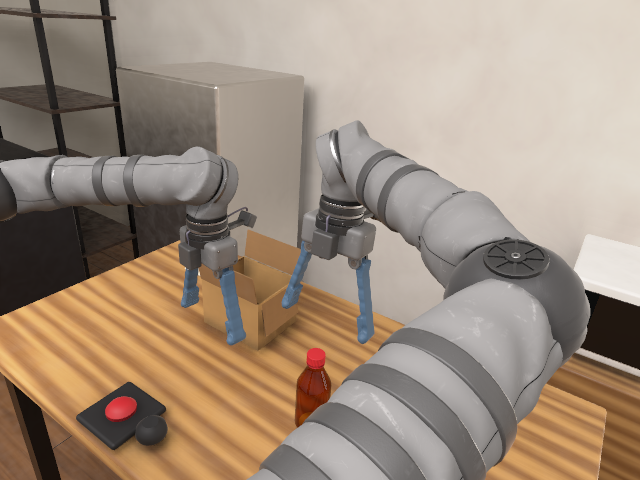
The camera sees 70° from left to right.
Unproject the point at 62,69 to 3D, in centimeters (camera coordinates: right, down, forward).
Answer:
(-151.8, -100.5, 269.4)

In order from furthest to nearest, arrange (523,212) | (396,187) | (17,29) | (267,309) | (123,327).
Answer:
1. (17,29)
2. (523,212)
3. (123,327)
4. (267,309)
5. (396,187)

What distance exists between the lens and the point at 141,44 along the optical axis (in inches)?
108.92

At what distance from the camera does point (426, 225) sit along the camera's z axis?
15.98 inches

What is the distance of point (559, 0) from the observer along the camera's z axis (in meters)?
1.543

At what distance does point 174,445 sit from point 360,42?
174.5 centimetres

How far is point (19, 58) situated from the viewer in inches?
98.15

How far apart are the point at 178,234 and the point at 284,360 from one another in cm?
119.3

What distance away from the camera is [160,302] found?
1.229 meters

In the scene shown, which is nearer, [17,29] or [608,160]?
[608,160]

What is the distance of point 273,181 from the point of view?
6.834 ft

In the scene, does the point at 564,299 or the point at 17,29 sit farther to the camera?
the point at 17,29

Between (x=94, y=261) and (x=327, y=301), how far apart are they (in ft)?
7.176

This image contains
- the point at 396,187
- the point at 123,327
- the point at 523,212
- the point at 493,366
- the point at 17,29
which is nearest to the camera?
the point at 493,366

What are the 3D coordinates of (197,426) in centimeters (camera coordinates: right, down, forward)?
(-23.5, 35.7, 87.5)

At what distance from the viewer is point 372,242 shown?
0.643 meters

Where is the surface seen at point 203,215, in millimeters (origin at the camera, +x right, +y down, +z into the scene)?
(-172, -36, 673)

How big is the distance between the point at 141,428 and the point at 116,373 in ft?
0.710

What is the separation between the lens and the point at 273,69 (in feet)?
7.510

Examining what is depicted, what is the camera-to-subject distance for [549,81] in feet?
5.377

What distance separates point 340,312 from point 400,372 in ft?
3.261

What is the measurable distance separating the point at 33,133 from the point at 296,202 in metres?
1.654

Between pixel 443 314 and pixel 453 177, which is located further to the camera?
pixel 453 177
